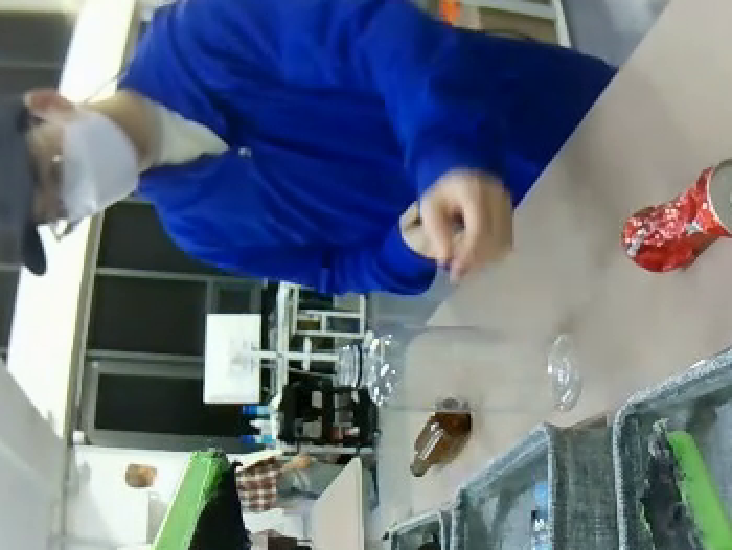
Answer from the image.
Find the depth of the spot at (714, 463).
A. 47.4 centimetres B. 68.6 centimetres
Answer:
A. 47.4 centimetres
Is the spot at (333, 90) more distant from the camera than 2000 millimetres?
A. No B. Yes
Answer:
A. No
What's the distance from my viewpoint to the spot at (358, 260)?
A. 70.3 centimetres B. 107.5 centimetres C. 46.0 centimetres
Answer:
B. 107.5 centimetres
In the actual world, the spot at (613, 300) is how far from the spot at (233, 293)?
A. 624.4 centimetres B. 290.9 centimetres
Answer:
A. 624.4 centimetres
